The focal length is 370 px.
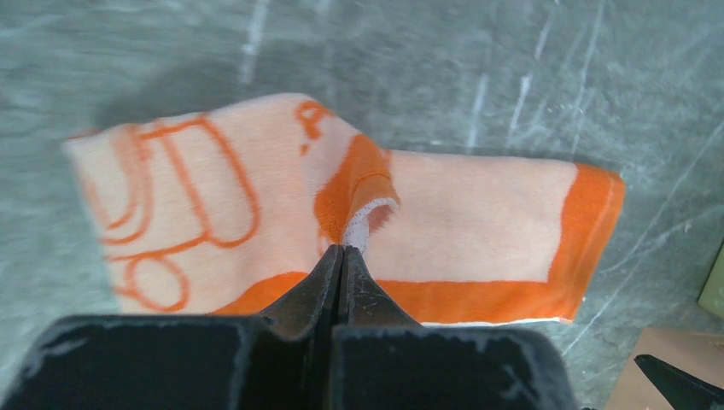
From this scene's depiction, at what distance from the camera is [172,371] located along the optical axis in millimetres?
31

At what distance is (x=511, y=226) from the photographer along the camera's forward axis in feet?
1.129

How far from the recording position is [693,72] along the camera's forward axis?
13.61 inches

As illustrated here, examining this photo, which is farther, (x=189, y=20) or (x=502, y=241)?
(x=502, y=241)

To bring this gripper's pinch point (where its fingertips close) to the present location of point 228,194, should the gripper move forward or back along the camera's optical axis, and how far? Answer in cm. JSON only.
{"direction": "forward", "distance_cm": 12.8}

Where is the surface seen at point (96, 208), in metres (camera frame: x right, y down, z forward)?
(-0.192, 0.001, 0.265)

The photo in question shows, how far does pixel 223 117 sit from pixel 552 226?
12.15 inches

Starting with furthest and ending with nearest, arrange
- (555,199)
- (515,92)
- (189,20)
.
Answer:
(555,199) > (515,92) > (189,20)

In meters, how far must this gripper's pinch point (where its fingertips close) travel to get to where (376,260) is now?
0.181

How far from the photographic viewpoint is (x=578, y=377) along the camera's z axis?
0.446 m

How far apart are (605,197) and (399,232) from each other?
19.5cm

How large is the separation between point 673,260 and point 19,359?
2.129ft

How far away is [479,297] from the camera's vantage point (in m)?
0.363

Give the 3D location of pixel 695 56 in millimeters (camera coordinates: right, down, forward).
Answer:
(312, -141, 341)

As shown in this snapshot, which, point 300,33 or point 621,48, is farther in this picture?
point 621,48

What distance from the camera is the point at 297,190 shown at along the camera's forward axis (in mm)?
287

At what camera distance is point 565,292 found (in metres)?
0.381

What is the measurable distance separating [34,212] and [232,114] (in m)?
0.161

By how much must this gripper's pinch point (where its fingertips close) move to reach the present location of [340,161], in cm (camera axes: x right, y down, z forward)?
(-1.0, -5.4, 13.9)

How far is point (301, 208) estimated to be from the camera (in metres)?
0.293

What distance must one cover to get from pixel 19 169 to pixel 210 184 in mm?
128

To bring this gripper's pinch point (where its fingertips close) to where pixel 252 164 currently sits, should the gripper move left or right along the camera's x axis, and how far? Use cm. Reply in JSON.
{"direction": "left", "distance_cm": 7.5}

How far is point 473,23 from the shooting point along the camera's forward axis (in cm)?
28.9

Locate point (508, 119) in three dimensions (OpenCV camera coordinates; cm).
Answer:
(12.9, -7.7, 32.1)

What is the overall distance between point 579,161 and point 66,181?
431 millimetres

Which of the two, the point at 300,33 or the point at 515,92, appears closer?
the point at 300,33

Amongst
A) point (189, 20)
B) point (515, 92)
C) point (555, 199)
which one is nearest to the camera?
point (189, 20)
